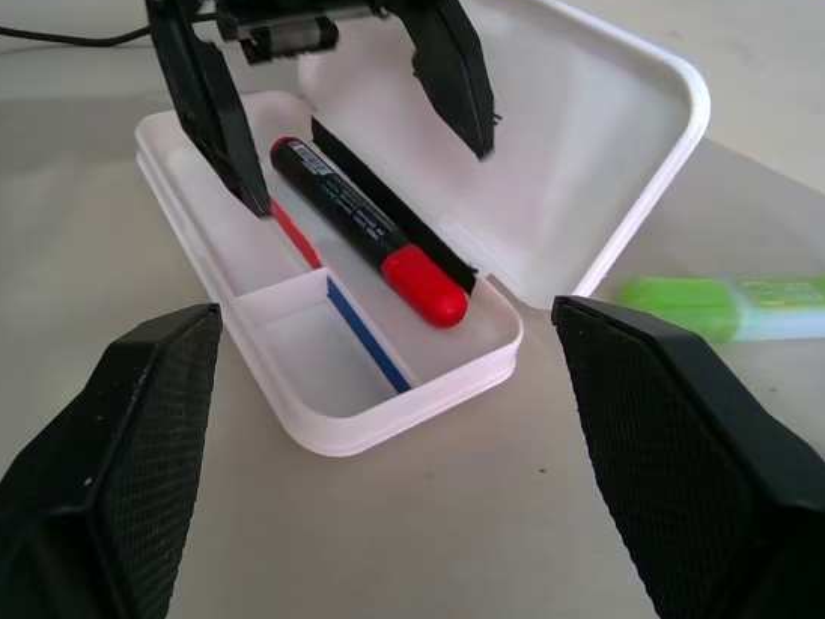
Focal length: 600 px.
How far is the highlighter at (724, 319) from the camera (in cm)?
22.9
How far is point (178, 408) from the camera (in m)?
0.077
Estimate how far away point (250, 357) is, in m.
0.207
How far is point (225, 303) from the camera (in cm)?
21.9
